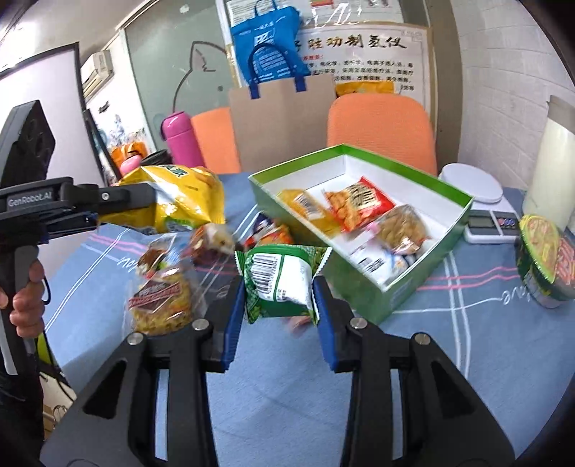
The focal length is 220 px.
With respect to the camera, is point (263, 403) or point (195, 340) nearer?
point (195, 340)

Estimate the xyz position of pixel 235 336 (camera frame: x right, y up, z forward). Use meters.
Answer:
(-0.017, -0.044, 0.079)

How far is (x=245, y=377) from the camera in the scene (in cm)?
17.3

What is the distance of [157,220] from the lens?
0.149m

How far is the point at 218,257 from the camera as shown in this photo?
30.7 centimetres

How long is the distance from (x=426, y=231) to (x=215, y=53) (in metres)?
1.274

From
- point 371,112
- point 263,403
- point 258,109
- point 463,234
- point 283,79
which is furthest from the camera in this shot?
point 258,109

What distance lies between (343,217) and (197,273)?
0.219 meters

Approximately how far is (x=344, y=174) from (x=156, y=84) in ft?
4.717

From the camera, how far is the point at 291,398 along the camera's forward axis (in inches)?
5.88

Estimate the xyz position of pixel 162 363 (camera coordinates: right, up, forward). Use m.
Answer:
(-0.042, -0.050, 0.061)

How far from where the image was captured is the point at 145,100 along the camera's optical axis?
1201 millimetres

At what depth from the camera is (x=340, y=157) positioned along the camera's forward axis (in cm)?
42.3

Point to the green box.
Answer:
(424, 266)

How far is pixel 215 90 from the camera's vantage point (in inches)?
41.24

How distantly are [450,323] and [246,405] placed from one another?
0.707 feet

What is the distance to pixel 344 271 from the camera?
194 mm

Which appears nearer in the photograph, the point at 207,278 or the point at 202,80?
the point at 207,278

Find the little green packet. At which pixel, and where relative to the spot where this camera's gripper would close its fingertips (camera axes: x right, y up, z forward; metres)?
(280, 278), offset (0.001, 0.011, -0.022)
